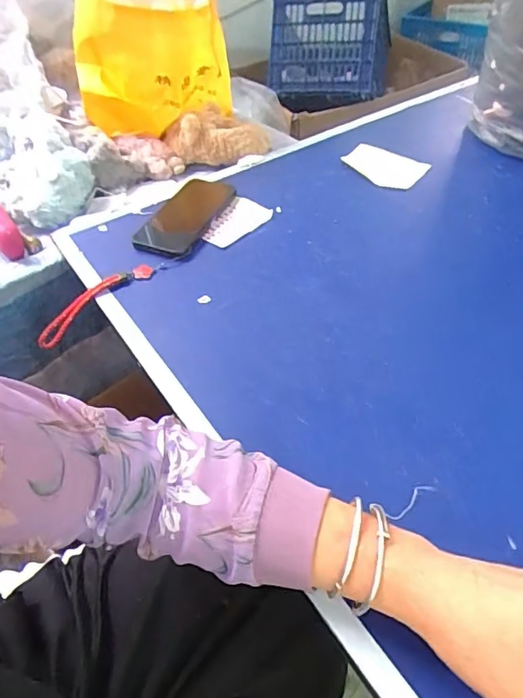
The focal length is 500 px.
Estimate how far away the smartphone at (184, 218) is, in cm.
66.9
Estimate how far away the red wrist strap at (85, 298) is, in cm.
57.4
